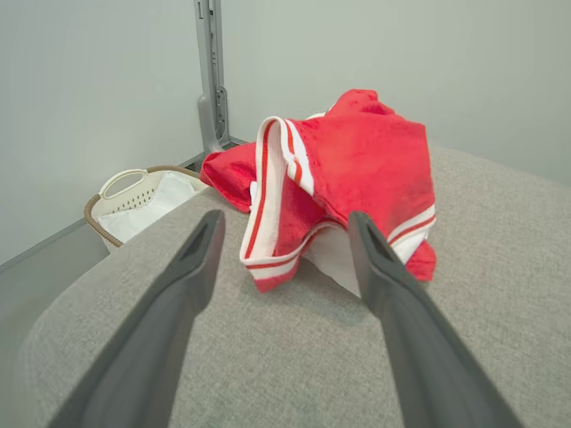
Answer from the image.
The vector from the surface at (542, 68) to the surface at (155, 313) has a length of 73 cm.
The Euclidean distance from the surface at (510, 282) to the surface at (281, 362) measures 18 cm.
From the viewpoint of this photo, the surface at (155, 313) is 7 cm away.
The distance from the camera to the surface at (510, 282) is 22 cm.
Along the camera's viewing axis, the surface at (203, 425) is 16 cm out.
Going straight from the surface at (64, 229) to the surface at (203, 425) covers 62 cm.
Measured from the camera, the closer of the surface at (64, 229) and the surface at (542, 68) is the surface at (542, 68).
